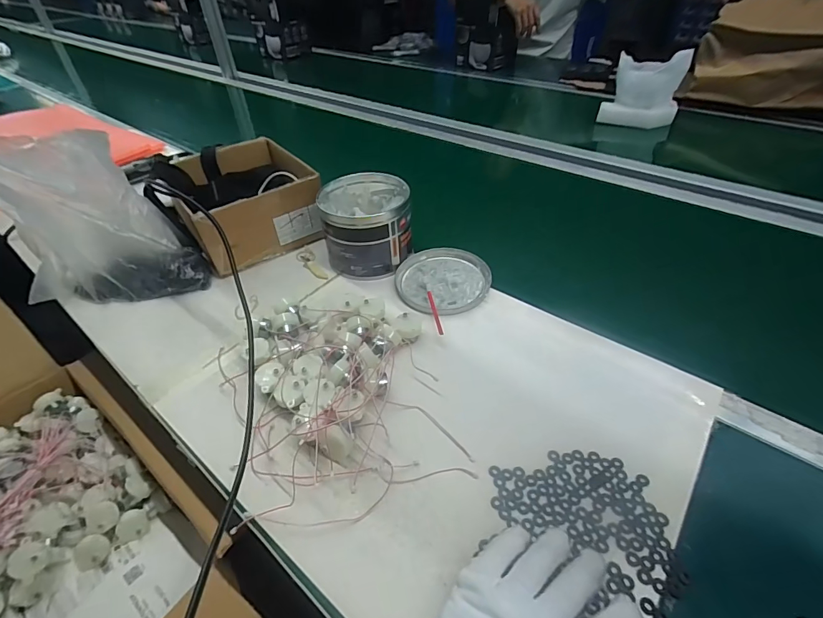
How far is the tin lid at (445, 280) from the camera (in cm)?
57.5
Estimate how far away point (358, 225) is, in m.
0.54
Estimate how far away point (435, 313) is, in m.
0.51
